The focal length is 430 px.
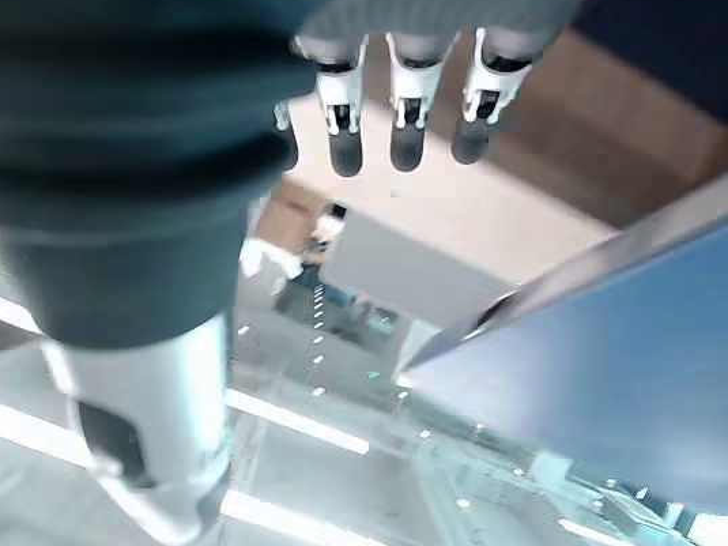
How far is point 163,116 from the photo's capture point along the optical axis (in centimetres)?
5.6

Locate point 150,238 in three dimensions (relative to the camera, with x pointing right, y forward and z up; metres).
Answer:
(-0.034, 0.066, 0.005)

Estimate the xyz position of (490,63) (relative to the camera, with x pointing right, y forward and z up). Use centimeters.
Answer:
(4.1, 14.8, 6.9)

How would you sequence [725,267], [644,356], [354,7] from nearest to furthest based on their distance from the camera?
[354,7]
[725,267]
[644,356]

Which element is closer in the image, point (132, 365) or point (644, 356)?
point (132, 365)

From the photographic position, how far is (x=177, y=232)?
0.07m

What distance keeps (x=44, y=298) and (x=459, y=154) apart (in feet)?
0.59

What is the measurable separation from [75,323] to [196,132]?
0.04 meters

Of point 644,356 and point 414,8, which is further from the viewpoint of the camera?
point 644,356

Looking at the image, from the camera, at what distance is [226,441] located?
0.480ft

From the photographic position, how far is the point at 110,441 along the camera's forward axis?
10.7 centimetres

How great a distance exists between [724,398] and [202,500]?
20.8 centimetres

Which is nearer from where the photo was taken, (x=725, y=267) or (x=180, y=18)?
(x=180, y=18)

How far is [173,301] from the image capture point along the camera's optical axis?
0.08 meters

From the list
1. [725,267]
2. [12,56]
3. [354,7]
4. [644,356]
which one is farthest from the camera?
[644,356]

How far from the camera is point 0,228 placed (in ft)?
0.19

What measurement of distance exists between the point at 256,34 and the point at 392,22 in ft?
0.13

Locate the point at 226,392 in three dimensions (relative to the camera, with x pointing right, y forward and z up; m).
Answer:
(-0.044, 0.134, -0.039)

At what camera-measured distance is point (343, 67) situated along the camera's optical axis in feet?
0.40

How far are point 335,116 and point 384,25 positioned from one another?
0.07 metres

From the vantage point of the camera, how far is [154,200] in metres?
0.06

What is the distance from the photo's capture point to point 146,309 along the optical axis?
0.08 meters

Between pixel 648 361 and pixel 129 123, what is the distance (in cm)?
20.6
